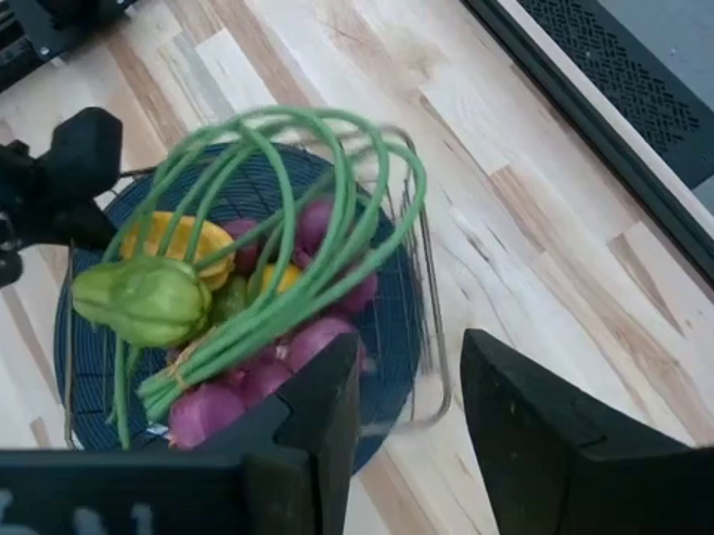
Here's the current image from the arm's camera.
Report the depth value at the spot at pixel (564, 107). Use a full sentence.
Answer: The spot at pixel (564, 107) lies at roughly 46.9 cm from the camera.
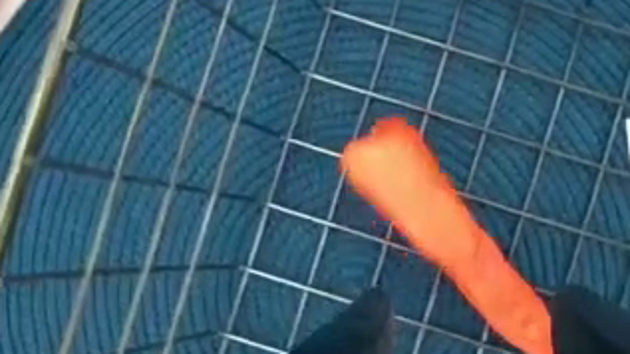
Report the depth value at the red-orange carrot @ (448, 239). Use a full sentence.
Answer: The red-orange carrot @ (448, 239) lies at roughly 23.3 cm from the camera.
